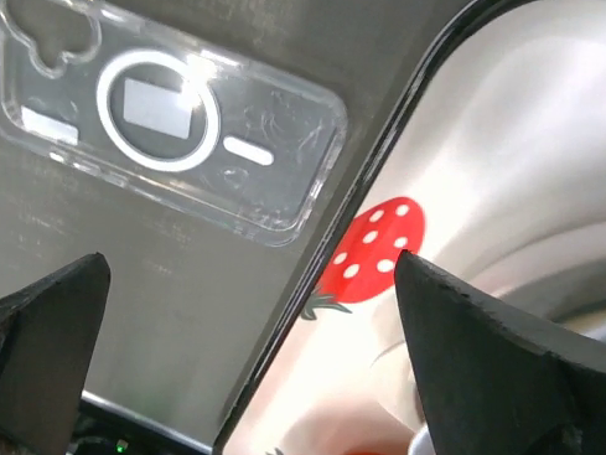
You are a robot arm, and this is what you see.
> Tell me whether the jaws would still fall short of the tray near (x=457, y=195) once pushed 2.5 in along their axis. Return JSON.
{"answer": false}
> What lateral correction lines the TCP up with the tray near (x=457, y=195) (inches)? Return JSON. Positive means left.
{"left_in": -3.1}
